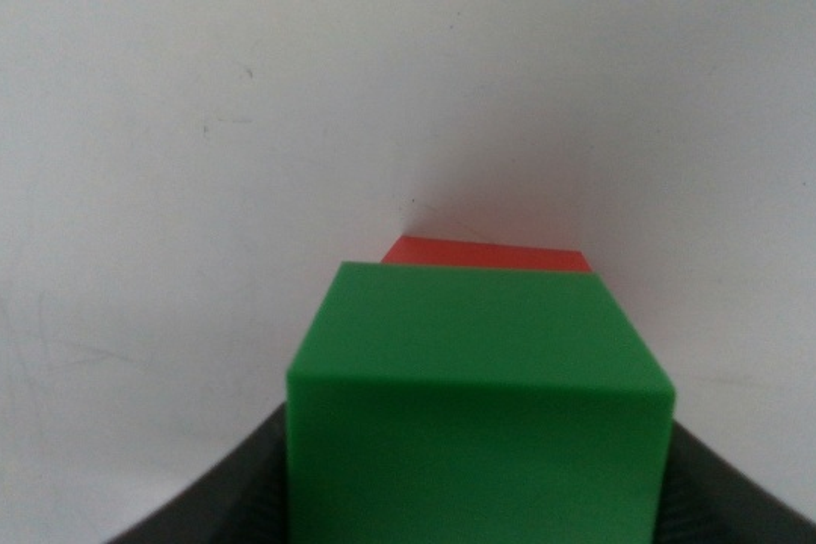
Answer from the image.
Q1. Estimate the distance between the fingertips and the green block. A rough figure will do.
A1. It measures 3 centimetres.

